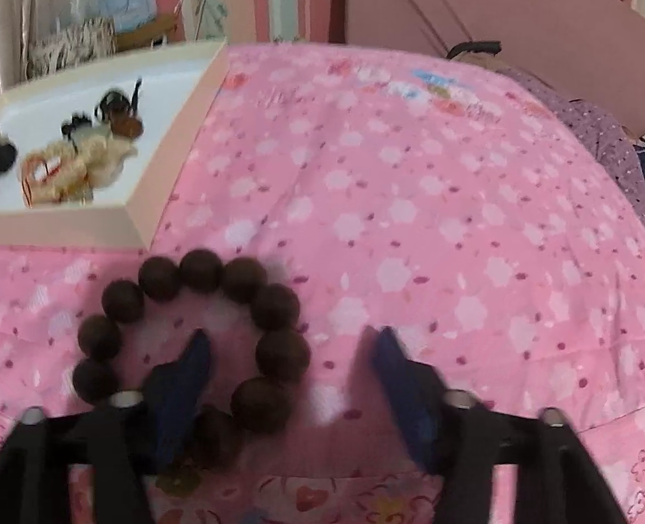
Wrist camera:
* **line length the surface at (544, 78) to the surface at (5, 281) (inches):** 51
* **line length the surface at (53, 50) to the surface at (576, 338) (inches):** 38
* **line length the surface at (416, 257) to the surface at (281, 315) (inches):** 3
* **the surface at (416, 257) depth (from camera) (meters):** 0.15
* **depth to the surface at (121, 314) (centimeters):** 12
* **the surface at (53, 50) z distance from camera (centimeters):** 48
